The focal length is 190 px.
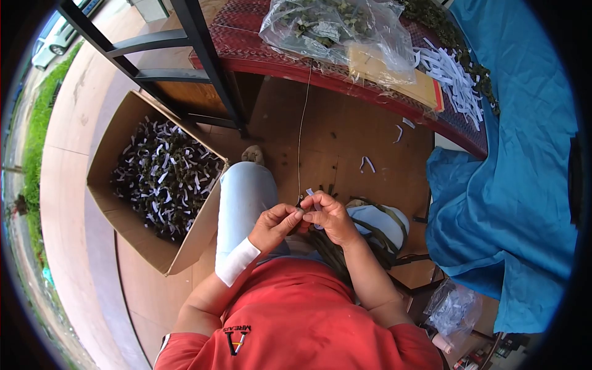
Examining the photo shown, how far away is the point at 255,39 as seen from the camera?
29.4cm

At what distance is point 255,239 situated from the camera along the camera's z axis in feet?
1.040

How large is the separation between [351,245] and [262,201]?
20.2 cm

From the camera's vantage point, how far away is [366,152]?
2.795 ft

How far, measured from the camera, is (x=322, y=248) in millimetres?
477

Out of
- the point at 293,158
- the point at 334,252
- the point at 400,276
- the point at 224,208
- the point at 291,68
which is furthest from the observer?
the point at 400,276

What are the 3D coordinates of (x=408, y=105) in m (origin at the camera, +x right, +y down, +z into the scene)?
(0.240, -0.158, 0.323)

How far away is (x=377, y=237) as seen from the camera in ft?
1.355

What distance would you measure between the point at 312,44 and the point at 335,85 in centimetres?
9.4

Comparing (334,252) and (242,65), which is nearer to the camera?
(242,65)

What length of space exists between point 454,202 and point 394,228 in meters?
0.408

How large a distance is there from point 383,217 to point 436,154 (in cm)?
51.9

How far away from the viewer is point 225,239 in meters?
0.398

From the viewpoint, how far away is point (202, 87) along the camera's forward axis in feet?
1.391

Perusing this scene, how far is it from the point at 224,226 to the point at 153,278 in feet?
2.494

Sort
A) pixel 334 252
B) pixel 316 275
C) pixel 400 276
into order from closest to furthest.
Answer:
pixel 316 275, pixel 334 252, pixel 400 276

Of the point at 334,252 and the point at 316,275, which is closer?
the point at 316,275

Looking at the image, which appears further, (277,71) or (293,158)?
(293,158)

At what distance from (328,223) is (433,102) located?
1.172 feet

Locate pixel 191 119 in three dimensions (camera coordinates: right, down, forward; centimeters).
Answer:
(-44.0, -26.7, 70.8)

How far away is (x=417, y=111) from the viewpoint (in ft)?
1.071

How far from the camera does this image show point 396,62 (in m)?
0.266

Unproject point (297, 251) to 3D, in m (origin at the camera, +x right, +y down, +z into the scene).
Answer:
(0.015, 0.222, 0.572)
